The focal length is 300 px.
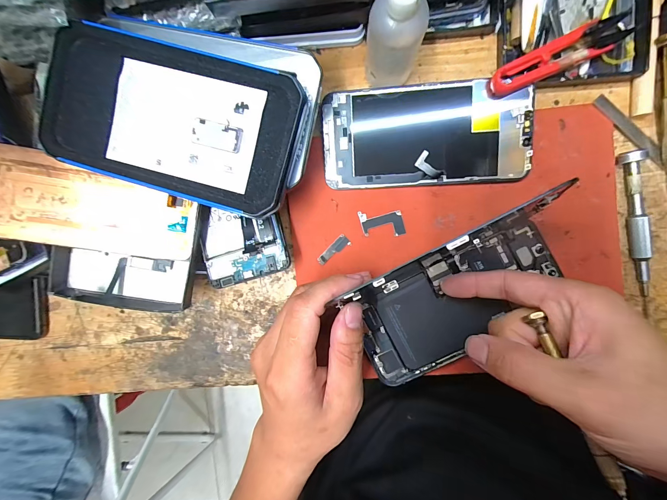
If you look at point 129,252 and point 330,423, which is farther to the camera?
point 129,252

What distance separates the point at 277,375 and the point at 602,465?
0.18 metres

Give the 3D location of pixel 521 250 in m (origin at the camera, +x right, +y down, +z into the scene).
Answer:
(0.145, 0.001, 0.233)

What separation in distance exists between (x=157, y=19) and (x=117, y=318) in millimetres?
244

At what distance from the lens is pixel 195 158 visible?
0.676ft

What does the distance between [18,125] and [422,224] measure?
1.043ft

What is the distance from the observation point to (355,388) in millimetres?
197

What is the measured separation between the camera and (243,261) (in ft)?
0.78

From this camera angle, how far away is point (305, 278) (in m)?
0.25

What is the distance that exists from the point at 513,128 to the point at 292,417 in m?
0.26

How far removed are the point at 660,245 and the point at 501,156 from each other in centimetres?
14.6

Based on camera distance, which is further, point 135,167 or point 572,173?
point 572,173

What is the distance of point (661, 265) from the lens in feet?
0.78

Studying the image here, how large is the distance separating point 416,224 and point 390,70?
0.12 metres

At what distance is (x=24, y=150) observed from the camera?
8.39 inches

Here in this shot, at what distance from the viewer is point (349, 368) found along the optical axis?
0.20 m

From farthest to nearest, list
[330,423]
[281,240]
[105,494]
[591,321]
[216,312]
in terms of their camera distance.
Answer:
1. [105,494]
2. [216,312]
3. [281,240]
4. [330,423]
5. [591,321]

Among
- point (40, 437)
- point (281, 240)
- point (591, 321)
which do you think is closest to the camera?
point (591, 321)

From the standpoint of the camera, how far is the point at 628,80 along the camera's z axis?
226mm

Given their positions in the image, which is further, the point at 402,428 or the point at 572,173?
the point at 402,428

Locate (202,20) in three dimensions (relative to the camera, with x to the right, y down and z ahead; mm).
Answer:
(-89, -157, 205)

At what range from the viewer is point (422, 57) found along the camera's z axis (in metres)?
0.24

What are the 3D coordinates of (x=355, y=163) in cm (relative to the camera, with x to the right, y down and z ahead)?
(1.8, -7.0, 24.3)
